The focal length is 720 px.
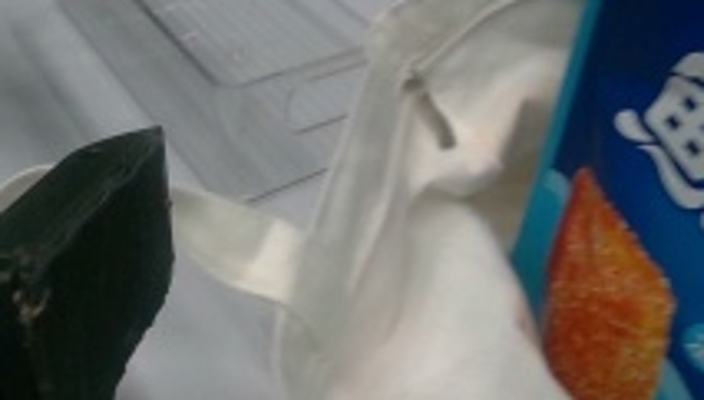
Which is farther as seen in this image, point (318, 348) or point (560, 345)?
point (560, 345)

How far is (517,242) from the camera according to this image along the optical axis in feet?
1.01

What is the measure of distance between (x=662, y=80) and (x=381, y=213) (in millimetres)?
100

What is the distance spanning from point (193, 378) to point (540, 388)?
0.14 metres

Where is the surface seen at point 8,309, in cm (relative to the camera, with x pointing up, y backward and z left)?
(-0.9, -6.3, 2.9)

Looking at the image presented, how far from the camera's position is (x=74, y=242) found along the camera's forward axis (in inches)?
2.76

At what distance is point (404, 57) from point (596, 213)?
9.9 cm

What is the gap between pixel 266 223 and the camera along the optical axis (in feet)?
0.69

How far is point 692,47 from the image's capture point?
20.1 centimetres

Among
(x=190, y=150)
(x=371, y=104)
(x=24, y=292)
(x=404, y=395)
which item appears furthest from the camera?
(x=190, y=150)

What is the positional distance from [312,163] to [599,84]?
0.20 metres

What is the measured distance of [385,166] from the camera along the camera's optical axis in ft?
0.85

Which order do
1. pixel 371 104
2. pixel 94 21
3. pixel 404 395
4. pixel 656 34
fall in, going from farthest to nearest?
pixel 94 21
pixel 371 104
pixel 404 395
pixel 656 34

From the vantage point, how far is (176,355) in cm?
30.4

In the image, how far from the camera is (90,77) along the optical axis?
1.454ft

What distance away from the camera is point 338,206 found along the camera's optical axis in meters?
0.23

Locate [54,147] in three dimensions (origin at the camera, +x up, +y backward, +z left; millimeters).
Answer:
(29, -393, 161)

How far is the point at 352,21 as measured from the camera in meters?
0.52

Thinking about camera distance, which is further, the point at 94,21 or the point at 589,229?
the point at 94,21

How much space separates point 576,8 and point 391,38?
0.09m

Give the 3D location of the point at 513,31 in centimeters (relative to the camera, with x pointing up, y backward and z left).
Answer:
(7.4, -30.8, -7.1)

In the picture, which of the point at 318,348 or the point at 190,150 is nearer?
the point at 318,348
